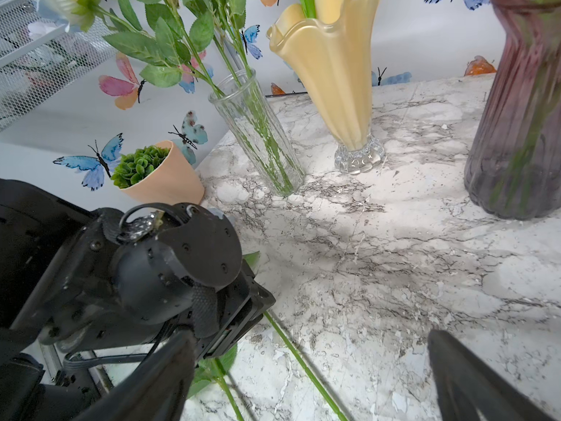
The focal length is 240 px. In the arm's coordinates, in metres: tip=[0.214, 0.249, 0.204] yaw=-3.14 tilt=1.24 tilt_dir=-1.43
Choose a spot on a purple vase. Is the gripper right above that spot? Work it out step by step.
Purple vase: pixel (524, 162)
Going straight down, the gripper lands at: (385, 409)
Error right in the picture: about 0.180 m
Error up in the picture: about 0.167 m
Picture right, in the arm's axes = (cos(yaw), sin(yaw)) = (cos(-3.14), sin(-3.14)) = (-1.000, -0.002)
Picture up, in the arm's axes = (-sin(yaw), cos(yaw)) = (0.002, -1.000)
Move = error right * picture right + error up * picture up = 0.180 * (-1.000, -0.002) + 0.167 * (0.002, -1.000) = (-0.180, -0.167) m
Goal = tip + move = (0.214, 0.249) + (-0.180, -0.167) = (0.034, 0.082) m
Distance to move = sqrt((-0.180)^2 + (-0.167)^2) = 0.246 m
Lined up (within 0.02 m)? 0.246 >= 0.02, so no
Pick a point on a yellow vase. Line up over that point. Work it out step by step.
Yellow vase: pixel (324, 45)
Going straight down, the gripper lands at: (385, 409)
Error right in the picture: about 0.023 m (measured parallel to the ground, though from here the point appears left of the landing spot)
Error up in the picture: about 0.278 m
Picture right, in the arm's axes = (cos(yaw), sin(yaw)) = (cos(-3.14), sin(-3.14)) = (-1.000, -0.002)
Picture up, in the arm's axes = (-sin(yaw), cos(yaw)) = (0.002, -1.000)
Move = error right * picture right + error up * picture up = 0.023 * (-1.000, -0.002) + 0.278 * (0.002, -1.000) = (-0.022, -0.278) m
Goal = tip + move = (0.214, 0.249) + (-0.022, -0.278) = (0.192, -0.029) m
Distance to move = sqrt((-0.022)^2 + (-0.278)^2) = 0.279 m
Already lined up (within 0.02 m)? 0.279 >= 0.02, so no
